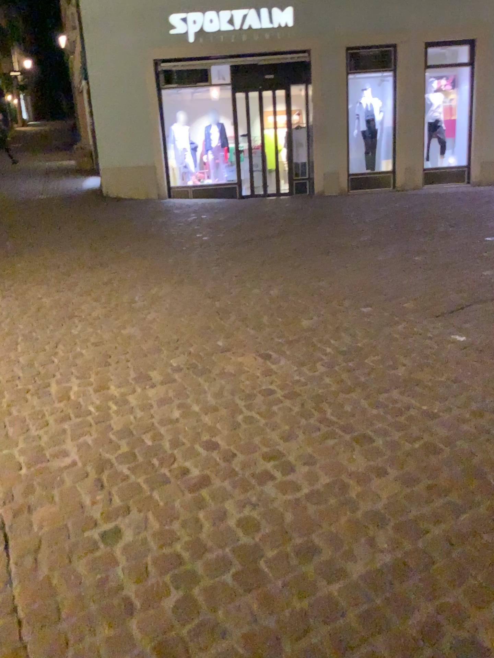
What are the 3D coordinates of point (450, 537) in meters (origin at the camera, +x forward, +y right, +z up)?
(1.87, 0.70, -0.74)

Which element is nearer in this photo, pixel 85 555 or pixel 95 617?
pixel 95 617

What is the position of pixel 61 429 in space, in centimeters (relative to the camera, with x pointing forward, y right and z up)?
(257, -87, -51)

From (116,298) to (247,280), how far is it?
1174mm

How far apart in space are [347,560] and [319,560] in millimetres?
92

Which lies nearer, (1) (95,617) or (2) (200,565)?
(1) (95,617)

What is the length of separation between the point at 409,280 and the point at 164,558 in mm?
3644

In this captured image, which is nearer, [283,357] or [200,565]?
[200,565]

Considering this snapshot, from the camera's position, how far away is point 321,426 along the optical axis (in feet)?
8.43

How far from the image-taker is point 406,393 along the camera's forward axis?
9.43ft

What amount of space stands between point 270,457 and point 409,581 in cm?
79

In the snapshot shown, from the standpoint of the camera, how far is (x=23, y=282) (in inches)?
189

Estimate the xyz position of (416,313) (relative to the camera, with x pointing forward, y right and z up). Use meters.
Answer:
(4.02, 1.26, 0.06)

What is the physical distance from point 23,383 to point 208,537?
5.39 feet

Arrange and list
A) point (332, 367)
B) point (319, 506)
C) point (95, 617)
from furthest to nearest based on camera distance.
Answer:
point (332, 367), point (319, 506), point (95, 617)

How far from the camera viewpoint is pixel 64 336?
3.65m

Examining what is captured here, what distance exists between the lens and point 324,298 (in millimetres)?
4383

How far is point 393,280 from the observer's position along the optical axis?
190 inches

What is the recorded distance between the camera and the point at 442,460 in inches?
89.9

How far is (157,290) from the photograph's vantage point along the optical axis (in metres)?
4.59

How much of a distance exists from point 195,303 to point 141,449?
2.01 meters

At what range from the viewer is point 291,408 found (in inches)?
108

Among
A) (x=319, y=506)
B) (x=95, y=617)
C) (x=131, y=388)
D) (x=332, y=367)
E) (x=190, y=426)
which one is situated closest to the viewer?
(x=95, y=617)
